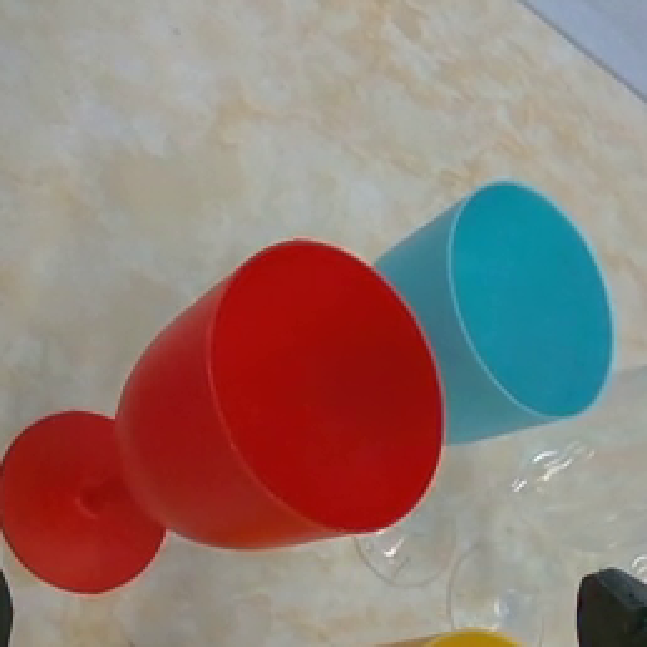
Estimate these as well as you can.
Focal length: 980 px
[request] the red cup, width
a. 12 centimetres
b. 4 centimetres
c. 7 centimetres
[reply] c
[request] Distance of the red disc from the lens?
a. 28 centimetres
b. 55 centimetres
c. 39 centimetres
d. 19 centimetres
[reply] c
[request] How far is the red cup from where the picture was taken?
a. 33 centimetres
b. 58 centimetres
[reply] a
